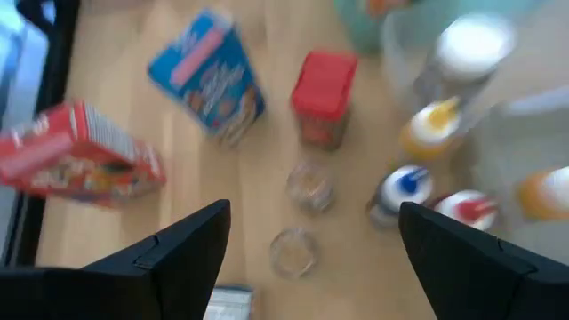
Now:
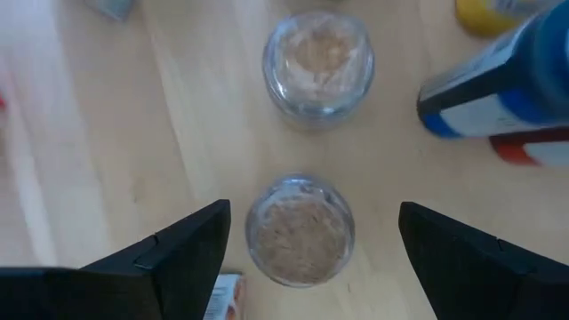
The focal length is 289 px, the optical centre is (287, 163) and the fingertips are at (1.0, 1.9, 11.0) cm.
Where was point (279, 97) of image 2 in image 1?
[292, 196]
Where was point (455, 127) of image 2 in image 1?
[376, 218]
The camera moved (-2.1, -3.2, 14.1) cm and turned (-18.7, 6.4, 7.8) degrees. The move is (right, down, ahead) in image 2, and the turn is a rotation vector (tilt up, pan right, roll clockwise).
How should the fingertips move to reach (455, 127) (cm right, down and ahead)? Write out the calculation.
In image 1: (376, 218)
Lens distortion: small
With the camera's turn undone = (376, 218) rotated by (18.7, -6.4, -7.8) degrees = (341, 113)
Parallax in x = 341 - 455 = -114 px
Pixels from centre = 341 - 287 = 54 px
Depth = (focal length · move right - pixels from centre · move ahead) / parallax = (289 · (-2.1) - 54 · 14.1) / (-114) = (-606.9 - 761.4) / (-114) = -1368.3 / (-114) = 12.0 cm
Right of the camera = (x - centre x) · depth / focal length = (455 - 287) · 12.0 / 289 = 7.0 cm
Down from the camera = (y - centre y) · depth / focal length = (127 - 163) · 12.0 / 289 = -1.5 cm
From the fingertips = (right, down, depth) - fingertips = (7.0, -1.5, 12.0) - (1.0, 1.9, 11.0) = (6.0, -3.4, 1.0) cm
Between the fingers? no
